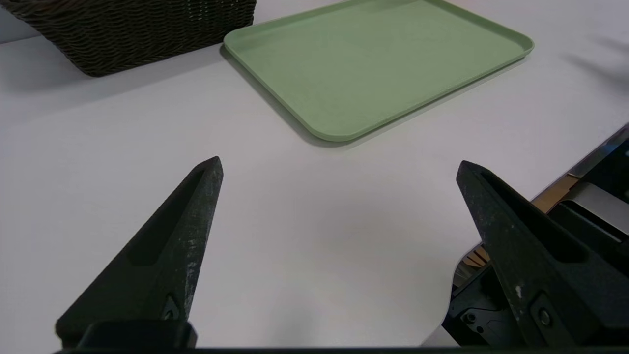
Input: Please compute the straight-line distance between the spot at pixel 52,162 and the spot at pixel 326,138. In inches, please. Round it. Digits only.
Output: 10
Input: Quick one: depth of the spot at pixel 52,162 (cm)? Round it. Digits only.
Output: 30
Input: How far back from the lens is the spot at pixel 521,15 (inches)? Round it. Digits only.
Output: 21
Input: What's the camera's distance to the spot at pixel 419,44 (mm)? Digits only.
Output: 452
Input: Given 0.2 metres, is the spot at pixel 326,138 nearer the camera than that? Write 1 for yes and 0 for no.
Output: 0
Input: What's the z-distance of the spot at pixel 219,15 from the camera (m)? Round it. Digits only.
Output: 0.41
